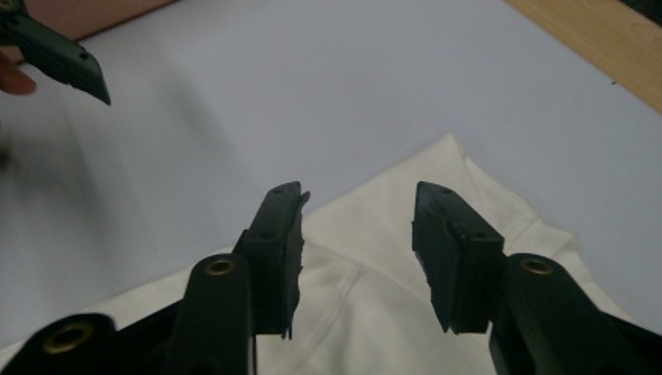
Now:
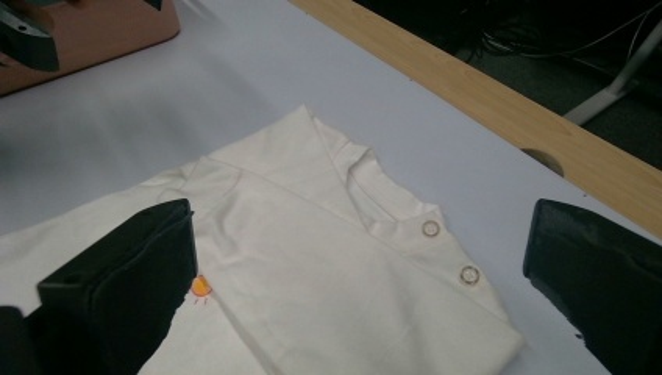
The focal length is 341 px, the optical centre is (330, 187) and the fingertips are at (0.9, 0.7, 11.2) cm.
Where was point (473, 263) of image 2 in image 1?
out of view
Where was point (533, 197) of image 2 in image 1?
out of view
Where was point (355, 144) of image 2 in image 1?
[548, 225]
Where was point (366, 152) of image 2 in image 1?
[569, 241]
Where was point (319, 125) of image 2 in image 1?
[476, 174]
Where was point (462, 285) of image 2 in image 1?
out of view
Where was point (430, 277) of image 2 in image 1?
out of view
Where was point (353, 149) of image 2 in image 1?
[546, 233]
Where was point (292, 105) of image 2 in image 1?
[431, 132]
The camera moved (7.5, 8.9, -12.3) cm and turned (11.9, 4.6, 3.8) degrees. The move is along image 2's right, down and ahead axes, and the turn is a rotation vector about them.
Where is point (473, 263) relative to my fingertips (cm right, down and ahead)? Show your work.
Same point in image 1: out of view, so can't triangulate
Depth: about 22.7 cm
Right of the camera = (x - centre x) * depth / focal length = (473 - 330) * 22.7 / 341 = 9.5 cm
Down from the camera = (y - centre y) * depth / focal length = (263 - 187) * 22.7 / 341 = 5.1 cm
From the fingertips = (right, down, depth) - fingertips = (9.5, 5.1, 22.7) - (0.9, 0.7, 11.2) = (8.6, 4.4, 11.5) cm
Between the fingers? no
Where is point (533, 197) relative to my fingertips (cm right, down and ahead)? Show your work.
Same point in image 1: out of view, so can't triangulate
Depth: about 27.7 cm
Right of the camera = (x - centre x) * depth / focal length = (533 - 330) * 27.7 / 341 = 16.5 cm
Down from the camera = (y - centre y) * depth / focal length = (197 - 187) * 27.7 / 341 = 0.8 cm
From the fingertips = (right, down, depth) - fingertips = (16.5, 0.8, 27.7) - (0.9, 0.7, 11.2) = (15.6, 0.1, 16.5) cm
Between the fingers? no
